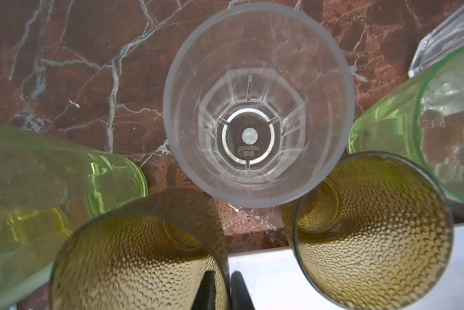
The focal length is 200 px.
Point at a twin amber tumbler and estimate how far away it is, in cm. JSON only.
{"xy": [370, 234], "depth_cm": 12.9}
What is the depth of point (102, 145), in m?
0.187
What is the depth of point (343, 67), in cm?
8.4
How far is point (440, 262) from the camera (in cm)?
9.1
